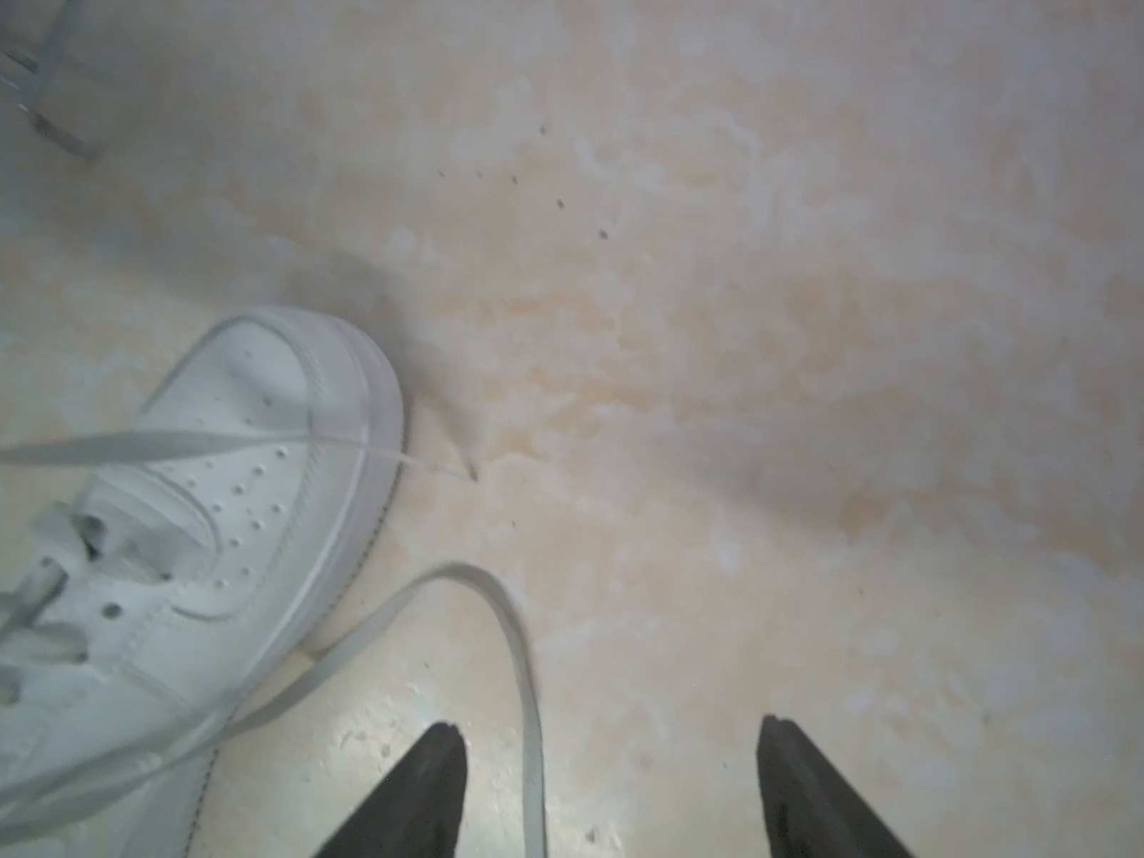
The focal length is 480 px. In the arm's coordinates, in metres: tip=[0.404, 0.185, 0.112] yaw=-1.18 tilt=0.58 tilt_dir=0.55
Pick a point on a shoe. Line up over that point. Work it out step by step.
Shoe: at (96, 671)
Going straight down, the gripper lands at: (640, 623)
Offset right in the picture ≈ -0.142 m
Offset up in the picture ≈ 0.000 m
Picture right, in the arm's axes = (cos(yaw), sin(yaw)) = (cos(-1.18), sin(-1.18)) = (0.381, -0.925)
Picture up, in the arm's axes = (-sin(yaw), cos(yaw)) = (0.925, 0.381)
Move = offset right × picture right + offset up × picture up = -0.142 × (0.381, -0.925) + 0.000 × (0.925, 0.381) = (-0.054, 0.131) m
Target = tip + move = (0.404, 0.185) + (-0.054, 0.131) = (0.350, 0.316) m
Length of the move = √((-0.054)² + 0.131²) = 0.142 m
Lined up before moving (within 0.02 m)? 0.142 ≥ 0.02, so no
